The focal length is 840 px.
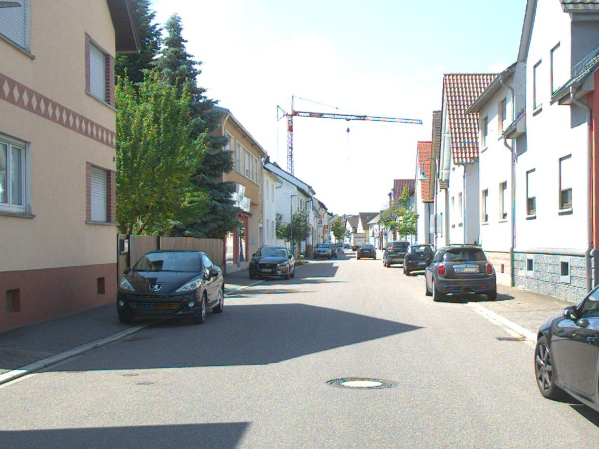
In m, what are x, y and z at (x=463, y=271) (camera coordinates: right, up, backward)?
(4.38, -1.19, -22.04)

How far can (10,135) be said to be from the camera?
14.9 meters

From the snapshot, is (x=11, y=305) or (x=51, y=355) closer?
(x=51, y=355)

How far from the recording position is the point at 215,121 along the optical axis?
1386 inches

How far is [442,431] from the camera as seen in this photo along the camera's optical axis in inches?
269

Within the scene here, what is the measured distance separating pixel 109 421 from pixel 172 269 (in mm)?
9766

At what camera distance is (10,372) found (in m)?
10.7

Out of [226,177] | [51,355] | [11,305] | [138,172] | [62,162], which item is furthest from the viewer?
[226,177]

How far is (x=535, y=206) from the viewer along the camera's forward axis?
24097 mm

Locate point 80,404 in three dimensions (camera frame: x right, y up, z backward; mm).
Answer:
(-2141, -1689, -8371)

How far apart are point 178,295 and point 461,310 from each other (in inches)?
266

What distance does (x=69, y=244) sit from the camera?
18.0 meters

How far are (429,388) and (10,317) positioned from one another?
869 cm

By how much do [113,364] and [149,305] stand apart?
499 centimetres

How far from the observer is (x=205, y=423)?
715 cm

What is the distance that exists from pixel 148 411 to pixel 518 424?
336 centimetres

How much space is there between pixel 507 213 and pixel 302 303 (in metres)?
10.4

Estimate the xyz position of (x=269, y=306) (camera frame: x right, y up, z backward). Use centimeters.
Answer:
(-75, -194, -2098)

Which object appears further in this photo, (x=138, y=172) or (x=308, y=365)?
(x=138, y=172)

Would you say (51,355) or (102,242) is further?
(102,242)

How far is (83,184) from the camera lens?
62.9 feet

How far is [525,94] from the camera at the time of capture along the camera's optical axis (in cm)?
2716

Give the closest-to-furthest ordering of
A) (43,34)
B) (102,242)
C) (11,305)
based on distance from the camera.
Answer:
1. (11,305)
2. (43,34)
3. (102,242)
